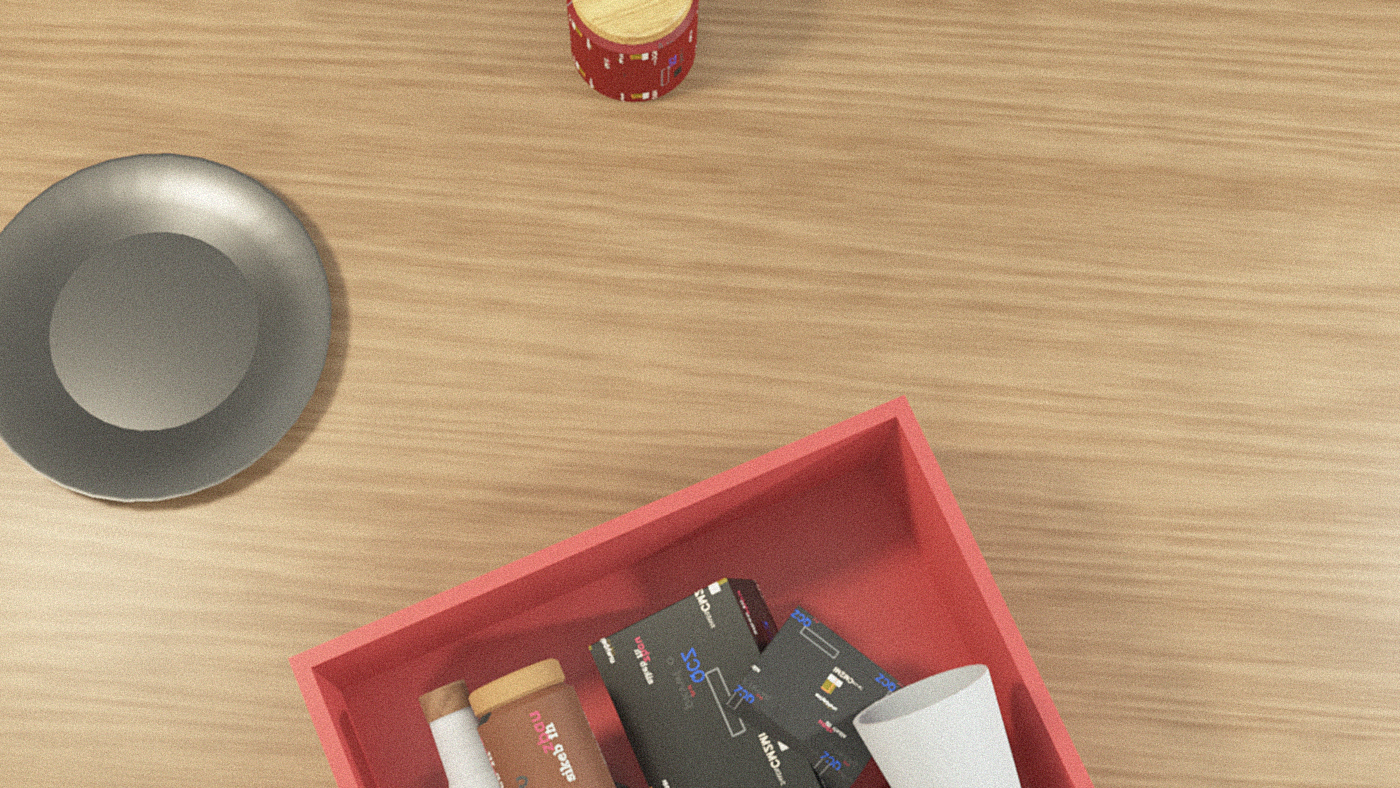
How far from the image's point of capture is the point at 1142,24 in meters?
1.43

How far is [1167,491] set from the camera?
1.35 m

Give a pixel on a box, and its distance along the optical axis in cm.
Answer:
[813, 696], 120.4 cm

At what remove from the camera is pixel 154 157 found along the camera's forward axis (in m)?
1.37

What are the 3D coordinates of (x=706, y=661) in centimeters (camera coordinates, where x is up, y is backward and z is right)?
(-16.2, -122.4, 0.4)

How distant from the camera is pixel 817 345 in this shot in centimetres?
136.7

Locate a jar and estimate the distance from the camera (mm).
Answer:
(538, 731), 1167 mm

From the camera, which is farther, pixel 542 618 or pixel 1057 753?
pixel 542 618

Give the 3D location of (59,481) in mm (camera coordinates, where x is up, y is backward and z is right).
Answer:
(-57, -1312, -415)

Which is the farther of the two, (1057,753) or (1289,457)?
(1289,457)

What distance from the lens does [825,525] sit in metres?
1.33

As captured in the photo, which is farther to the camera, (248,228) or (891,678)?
(248,228)

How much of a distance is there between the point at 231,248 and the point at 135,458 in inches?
6.16

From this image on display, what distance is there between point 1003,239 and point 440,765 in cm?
51.6

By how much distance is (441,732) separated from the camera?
48.11 inches

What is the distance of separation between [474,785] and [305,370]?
0.31 meters

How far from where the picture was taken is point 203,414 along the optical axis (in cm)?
134.1

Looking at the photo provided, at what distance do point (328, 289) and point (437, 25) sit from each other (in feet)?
0.70

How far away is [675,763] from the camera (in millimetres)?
1224
